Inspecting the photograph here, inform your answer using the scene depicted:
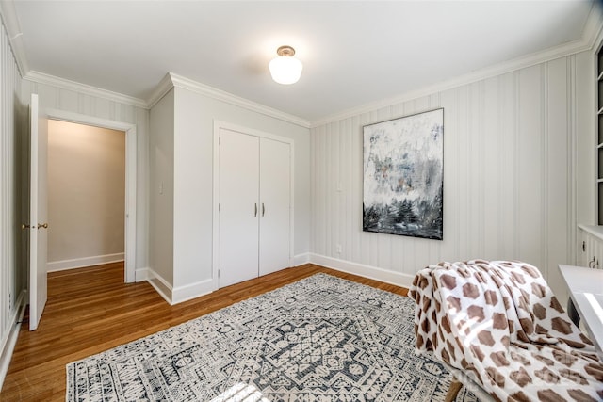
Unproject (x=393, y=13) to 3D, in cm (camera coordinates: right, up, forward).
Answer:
(67, 136, 177)

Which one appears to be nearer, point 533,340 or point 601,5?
point 533,340

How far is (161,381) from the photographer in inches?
60.7

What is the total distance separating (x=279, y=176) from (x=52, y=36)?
105 inches

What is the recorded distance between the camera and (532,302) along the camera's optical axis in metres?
1.25

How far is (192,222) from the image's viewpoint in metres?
2.86

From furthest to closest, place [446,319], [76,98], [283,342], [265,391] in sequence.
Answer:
[76,98], [283,342], [265,391], [446,319]

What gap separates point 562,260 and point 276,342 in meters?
2.61

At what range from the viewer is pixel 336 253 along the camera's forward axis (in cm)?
395

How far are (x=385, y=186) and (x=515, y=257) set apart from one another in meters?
1.51

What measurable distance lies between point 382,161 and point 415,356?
7.47ft

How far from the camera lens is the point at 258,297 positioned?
9.18 feet

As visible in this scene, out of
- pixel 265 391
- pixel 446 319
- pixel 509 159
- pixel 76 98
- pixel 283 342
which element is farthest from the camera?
pixel 76 98

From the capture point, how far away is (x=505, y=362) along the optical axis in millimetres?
1009

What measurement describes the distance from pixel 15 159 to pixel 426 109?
167 inches

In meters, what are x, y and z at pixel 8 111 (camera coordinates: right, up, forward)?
(-2.34, 0.71, 1.95)

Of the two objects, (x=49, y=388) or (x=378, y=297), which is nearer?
(x=49, y=388)

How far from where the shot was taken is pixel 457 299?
3.68ft

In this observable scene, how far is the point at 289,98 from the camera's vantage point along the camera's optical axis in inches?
129

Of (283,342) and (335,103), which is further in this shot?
(335,103)

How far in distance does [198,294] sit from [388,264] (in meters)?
2.45

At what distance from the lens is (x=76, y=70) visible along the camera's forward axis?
2.54 m

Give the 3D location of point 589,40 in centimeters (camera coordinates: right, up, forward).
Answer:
(233, 130, 198)
